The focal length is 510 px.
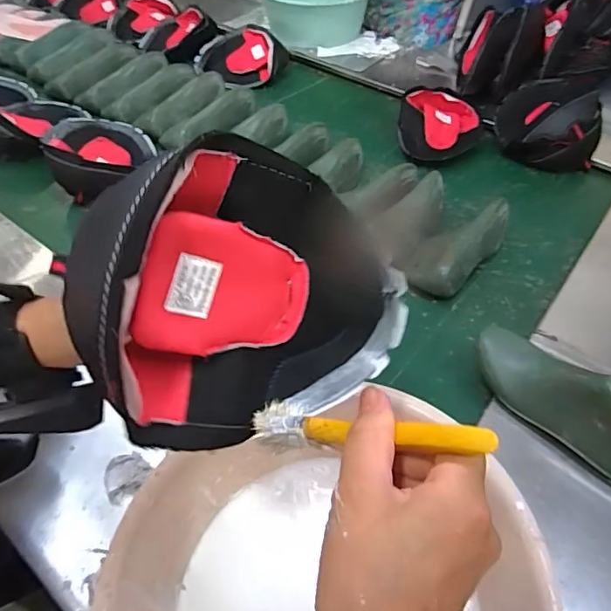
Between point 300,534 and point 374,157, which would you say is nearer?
point 300,534

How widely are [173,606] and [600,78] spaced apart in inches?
47.51

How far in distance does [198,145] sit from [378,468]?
19.3cm

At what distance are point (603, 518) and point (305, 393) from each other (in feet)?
1.271

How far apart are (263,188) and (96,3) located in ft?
5.136

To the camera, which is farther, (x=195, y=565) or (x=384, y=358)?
(x=195, y=565)

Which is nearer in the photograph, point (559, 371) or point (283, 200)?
point (283, 200)

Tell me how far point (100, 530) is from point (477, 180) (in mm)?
825

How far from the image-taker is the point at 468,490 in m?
0.224

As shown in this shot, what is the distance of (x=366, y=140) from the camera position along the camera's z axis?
1029 mm

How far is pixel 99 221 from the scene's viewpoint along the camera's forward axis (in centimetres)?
29.2

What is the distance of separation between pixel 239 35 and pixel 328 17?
0.774 ft

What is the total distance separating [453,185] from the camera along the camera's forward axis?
94.3 centimetres

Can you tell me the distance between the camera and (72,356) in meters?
0.353

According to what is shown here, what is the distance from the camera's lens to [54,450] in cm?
56.9

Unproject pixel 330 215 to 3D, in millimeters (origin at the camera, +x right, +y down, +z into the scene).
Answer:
(17, -60, 333)

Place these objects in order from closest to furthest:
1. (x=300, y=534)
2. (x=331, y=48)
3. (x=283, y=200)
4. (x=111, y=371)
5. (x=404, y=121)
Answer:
(x=111, y=371) < (x=283, y=200) < (x=300, y=534) < (x=404, y=121) < (x=331, y=48)

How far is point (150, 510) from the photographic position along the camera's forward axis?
1.368 feet

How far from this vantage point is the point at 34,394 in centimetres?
35.6

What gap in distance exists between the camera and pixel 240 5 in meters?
1.516

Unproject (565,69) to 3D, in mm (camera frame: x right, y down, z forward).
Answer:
(577, -525, 1055)

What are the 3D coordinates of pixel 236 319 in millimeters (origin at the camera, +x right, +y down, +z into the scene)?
(-42, 8, 319)

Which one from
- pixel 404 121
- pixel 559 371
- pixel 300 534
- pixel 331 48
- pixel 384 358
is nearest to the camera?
pixel 384 358
